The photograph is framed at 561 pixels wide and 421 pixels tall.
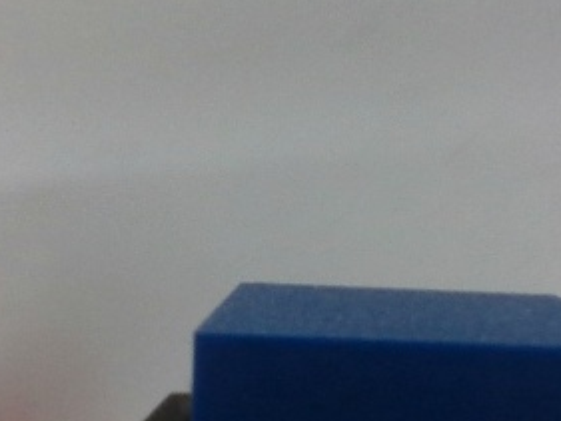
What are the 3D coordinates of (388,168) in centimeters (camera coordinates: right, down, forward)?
(4.1, -1.6, 34.0)

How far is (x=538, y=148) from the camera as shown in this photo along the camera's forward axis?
0.338 m

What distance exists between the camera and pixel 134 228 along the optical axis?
342mm

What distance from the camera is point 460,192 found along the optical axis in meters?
0.336

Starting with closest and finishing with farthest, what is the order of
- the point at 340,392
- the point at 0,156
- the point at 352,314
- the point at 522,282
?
the point at 340,392 < the point at 352,314 < the point at 522,282 < the point at 0,156

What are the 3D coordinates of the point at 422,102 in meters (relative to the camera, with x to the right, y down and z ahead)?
(0.055, -0.042, 0.346)

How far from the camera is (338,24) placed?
0.357 m

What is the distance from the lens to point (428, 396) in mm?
94

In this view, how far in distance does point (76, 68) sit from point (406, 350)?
290mm

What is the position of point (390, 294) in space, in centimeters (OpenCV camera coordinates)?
(2.5, 1.9, 20.7)

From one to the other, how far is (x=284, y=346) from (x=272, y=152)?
9.97 inches

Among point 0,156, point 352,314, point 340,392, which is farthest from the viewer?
point 0,156

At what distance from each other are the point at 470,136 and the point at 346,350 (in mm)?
259

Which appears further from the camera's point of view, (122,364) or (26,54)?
(26,54)

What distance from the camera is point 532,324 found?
0.122m

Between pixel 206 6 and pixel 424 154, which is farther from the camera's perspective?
pixel 206 6

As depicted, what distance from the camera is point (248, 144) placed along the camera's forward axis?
34.7cm

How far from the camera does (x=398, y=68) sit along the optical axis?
13.78 inches

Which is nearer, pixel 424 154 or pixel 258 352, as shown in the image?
pixel 258 352

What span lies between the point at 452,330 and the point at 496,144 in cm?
23.9

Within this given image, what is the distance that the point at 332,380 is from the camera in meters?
0.094

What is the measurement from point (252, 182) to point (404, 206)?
0.058 meters
